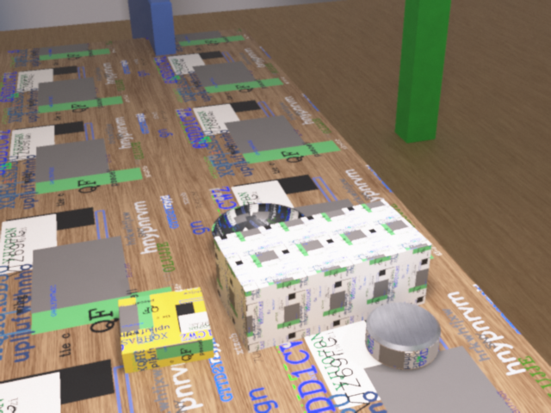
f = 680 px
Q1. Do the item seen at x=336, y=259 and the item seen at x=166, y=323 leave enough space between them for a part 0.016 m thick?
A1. Yes.

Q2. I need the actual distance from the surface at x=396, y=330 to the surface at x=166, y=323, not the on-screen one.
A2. 0.265 m.

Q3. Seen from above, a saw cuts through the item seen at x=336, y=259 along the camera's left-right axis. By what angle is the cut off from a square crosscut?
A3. 69°.

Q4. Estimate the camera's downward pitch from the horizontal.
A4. 31°.

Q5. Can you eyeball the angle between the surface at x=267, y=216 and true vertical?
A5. 37°.

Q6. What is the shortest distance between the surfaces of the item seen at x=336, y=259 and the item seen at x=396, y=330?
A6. 0.015 m.

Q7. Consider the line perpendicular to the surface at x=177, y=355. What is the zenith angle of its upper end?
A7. 90°.

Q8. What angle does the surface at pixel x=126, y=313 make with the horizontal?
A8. 0°.

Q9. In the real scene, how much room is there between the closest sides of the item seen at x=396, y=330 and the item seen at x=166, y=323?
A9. 0.176 m.

